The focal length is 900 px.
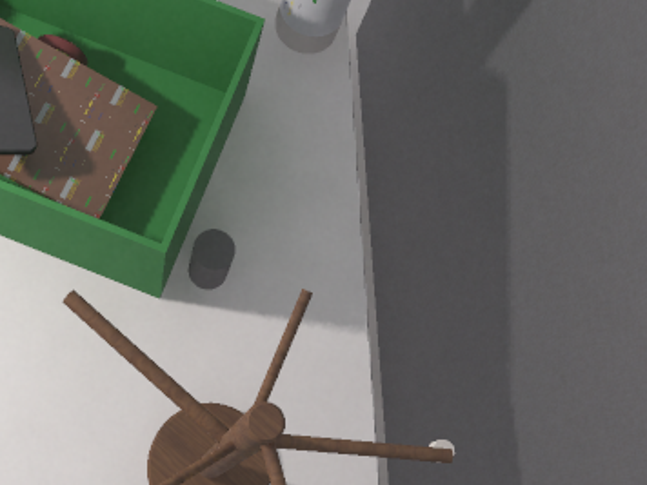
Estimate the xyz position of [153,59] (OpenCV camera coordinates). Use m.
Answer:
(-0.194, -0.210, 1.011)

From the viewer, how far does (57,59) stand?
919mm

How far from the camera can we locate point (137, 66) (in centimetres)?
101.9

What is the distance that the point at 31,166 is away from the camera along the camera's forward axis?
0.889 metres

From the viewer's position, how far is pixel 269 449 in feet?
1.739

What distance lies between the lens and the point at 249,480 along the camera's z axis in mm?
899

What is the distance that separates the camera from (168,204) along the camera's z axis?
3.206 feet

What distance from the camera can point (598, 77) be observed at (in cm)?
95.8

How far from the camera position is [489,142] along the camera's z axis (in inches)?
48.87

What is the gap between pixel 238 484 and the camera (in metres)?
0.896
